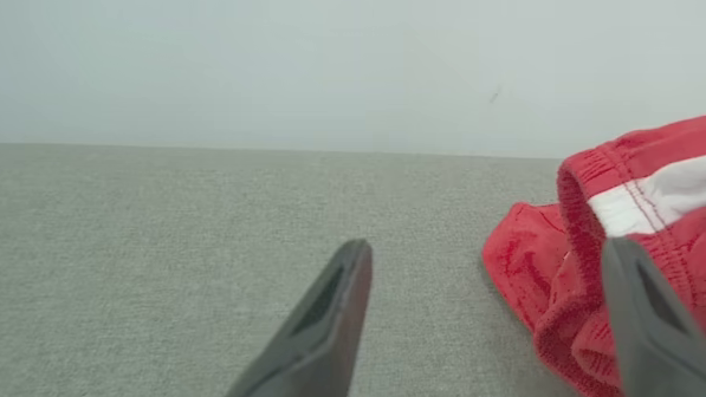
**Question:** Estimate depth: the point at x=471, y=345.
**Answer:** 27.1 cm

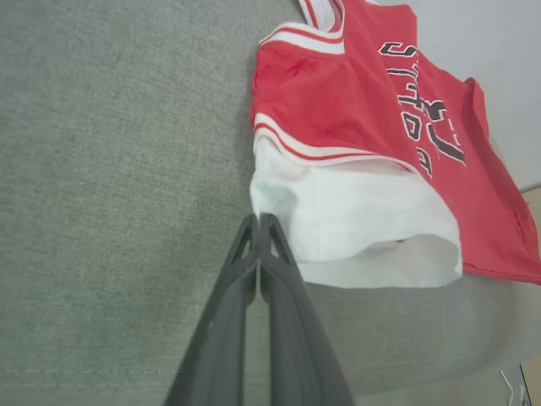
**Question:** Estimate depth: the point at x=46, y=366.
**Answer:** 8.9 cm

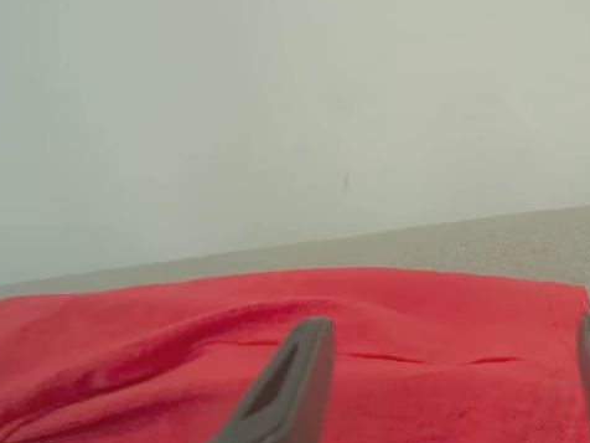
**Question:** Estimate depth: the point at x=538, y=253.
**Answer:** 36.7 cm

